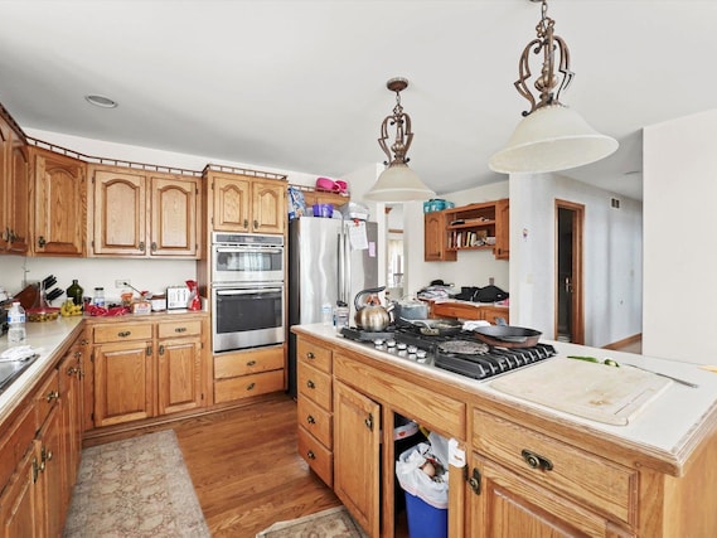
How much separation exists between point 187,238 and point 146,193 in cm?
49

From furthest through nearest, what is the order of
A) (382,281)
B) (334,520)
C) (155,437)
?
(382,281) > (155,437) > (334,520)

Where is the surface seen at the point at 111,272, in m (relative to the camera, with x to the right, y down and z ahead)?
(-2.23, 0.03, 3.10)

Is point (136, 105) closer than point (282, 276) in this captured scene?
Yes

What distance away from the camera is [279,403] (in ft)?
10.6

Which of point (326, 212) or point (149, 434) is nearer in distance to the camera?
point (149, 434)

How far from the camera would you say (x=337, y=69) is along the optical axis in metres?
2.01

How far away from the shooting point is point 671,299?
9.11 ft

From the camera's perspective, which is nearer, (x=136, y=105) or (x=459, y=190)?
(x=136, y=105)

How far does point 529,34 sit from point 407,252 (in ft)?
12.1

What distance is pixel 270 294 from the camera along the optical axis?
3.28 meters

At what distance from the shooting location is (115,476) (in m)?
2.09

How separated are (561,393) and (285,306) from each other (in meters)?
2.75

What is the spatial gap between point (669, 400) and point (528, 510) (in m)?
0.49

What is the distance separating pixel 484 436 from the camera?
1.05 meters

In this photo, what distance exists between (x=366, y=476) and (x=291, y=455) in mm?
1044

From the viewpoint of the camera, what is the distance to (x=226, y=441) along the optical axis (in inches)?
99.9

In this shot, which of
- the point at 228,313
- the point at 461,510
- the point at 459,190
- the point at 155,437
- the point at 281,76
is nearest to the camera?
the point at 461,510

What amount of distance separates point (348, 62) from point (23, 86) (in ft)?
6.81

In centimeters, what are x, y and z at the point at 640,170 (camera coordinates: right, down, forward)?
(331, -116, 411)

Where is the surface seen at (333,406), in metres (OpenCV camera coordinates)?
(-0.13, 0.71, 1.78)

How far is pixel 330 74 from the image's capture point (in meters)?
2.06

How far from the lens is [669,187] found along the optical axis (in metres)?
2.78
